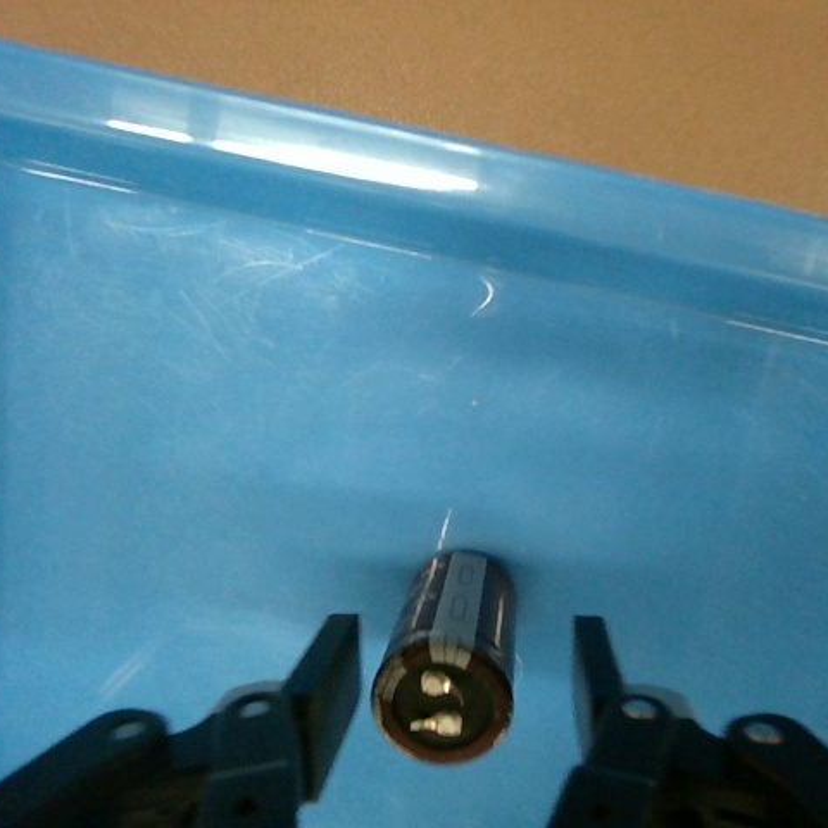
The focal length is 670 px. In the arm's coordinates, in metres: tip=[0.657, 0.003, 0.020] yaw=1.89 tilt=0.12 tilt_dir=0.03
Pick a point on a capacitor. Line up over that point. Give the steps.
Capacitor: at (449, 647)
Going straight down, the gripper lands at: (463, 674)
Offset right in the picture: about 0.000 m
Offset up in the picture: about 0.021 m
Picture right, in the arm's axes = (cos(yaw), sin(yaw)) = (cos(1.89), sin(1.89)) = (-0.314, 0.949)
Picture up, in the arm's axes = (-sin(yaw), cos(yaw)) = (-0.949, -0.314)
Move = offset right * picture right + offset up * picture up = 0.000 * (-0.314, 0.949) + 0.021 * (-0.949, -0.314) = (-0.020, -0.007) m
Goal = tip + move = (0.657, 0.003) + (-0.020, -0.007) = (0.637, -0.004) m
Distance to move = sqrt((-0.020)^2 + (-0.007)^2) = 0.021 m
Lined up before the move (within 0.02 m)? 0.021 >= 0.02, so no
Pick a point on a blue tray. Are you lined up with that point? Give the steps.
Blue tray: at (777, 330)
Going straight down, the gripper lands at: (463, 674)
Offset right in the picture: about 0.077 m
Offset up in the picture: about 0.081 m
Picture right, in the arm's axes = (cos(yaw), sin(yaw)) = (cos(1.89), sin(1.89)) = (-0.314, 0.949)
Picture up, in the arm's axes = (-sin(yaw), cos(yaw)) = (-0.949, -0.314)
Move = offset right * picture right + offset up * picture up = 0.077 * (-0.314, 0.949) + 0.081 * (-0.949, -0.314) = (-0.101, 0.048) m
Goal = tip + move = (0.657, 0.003) + (-0.101, 0.048) = (0.556, 0.051) m
Distance to move = sqrt((-0.101)^2 + 0.048^2) = 0.112 m
Lined up (within 0.02 m)? 0.112 >= 0.02, so no
